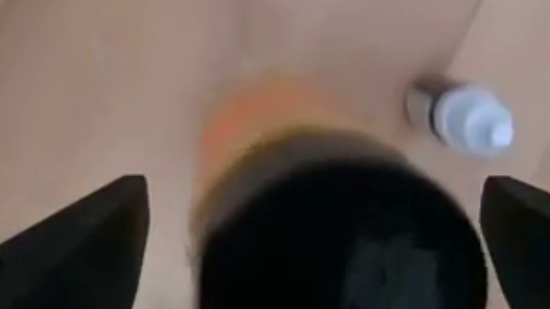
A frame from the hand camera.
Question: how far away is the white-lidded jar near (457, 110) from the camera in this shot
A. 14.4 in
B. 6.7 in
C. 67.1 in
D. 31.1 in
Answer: B

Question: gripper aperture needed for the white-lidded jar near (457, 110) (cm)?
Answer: 2.0 cm.

